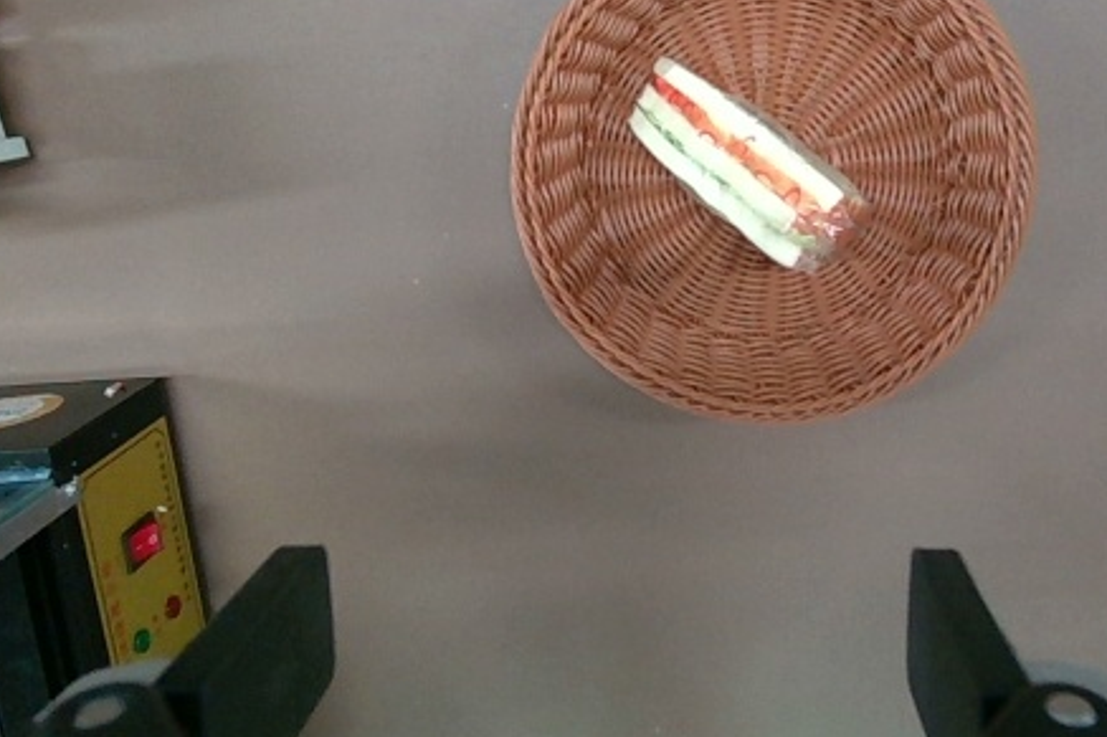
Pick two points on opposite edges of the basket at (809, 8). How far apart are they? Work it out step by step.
True size ≈ 28.9 cm
Opposite edges: (515, 162), (1034, 162)
Apparent size = 1034 - 515 = 519 px
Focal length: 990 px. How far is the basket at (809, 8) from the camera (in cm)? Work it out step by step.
Depth = focal length · true size / apparent size = 990 · 28.9 / 519 = 55.1 cm
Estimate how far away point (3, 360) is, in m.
0.633
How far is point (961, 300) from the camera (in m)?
0.571
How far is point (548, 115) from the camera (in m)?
0.550
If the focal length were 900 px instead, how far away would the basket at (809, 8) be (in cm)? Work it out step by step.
Depth = focal length · true size / apparent size = 900 · 28.9 / 519 = 50.1 cm
